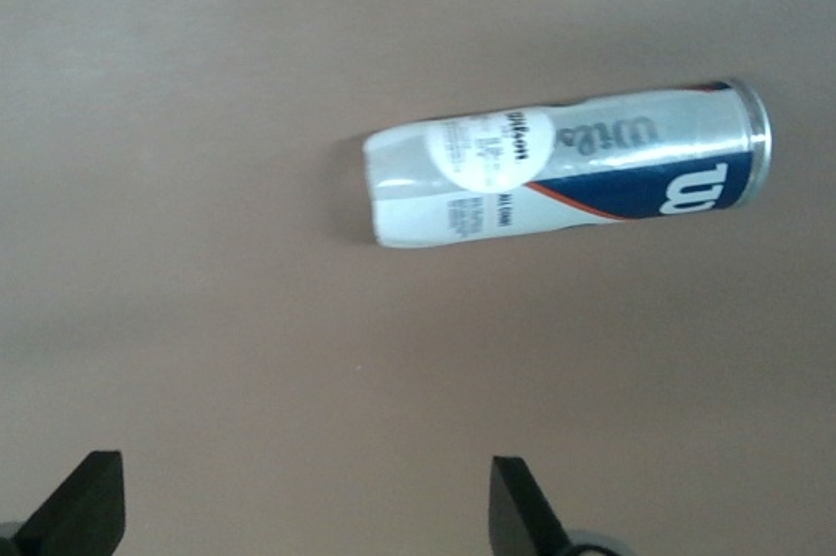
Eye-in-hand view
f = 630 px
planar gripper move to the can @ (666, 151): right 18 cm and up 10 cm
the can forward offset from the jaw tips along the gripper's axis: 18 cm
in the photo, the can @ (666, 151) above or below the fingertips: above
